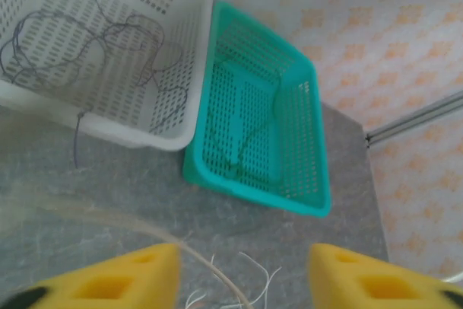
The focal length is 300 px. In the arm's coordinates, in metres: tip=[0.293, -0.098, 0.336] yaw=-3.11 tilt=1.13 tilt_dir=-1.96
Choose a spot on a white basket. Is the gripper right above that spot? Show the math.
White basket: at (131, 113)
Spot straight below the gripper: (47, 298)
Offset right in the image ~ 0.040 m
Offset up in the image ~ 0.247 m
Image right, in the arm's axes = (cos(yaw), sin(yaw)) = (cos(-3.11), sin(-3.11)) = (-1.000, -0.032)
Image up, in the arm's axes = (-sin(yaw), cos(yaw)) = (0.032, -1.000)
Move = offset right * image right + offset up * image up = 0.040 * (-1.000, -0.032) + 0.247 * (0.032, -1.000) = (-0.032, -0.248) m
New position = tip + move = (0.293, -0.098) + (-0.032, -0.248) = (0.261, -0.346) m
Distance to move = sqrt((-0.032)**2 + (-0.248)**2) = 0.250 m
Lined up (within 0.02 m)? 0.250 >= 0.02, so no
